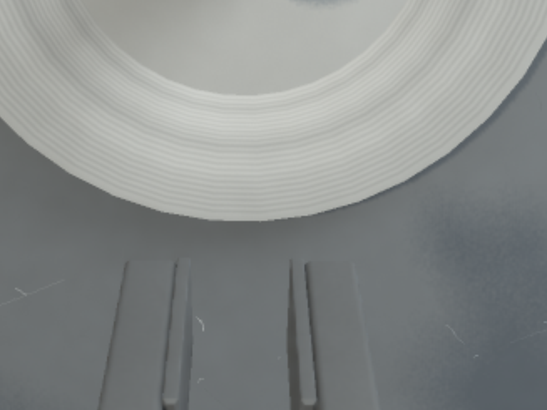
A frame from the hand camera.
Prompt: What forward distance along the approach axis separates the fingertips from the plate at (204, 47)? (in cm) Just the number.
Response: 19

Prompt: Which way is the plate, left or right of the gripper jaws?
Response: left

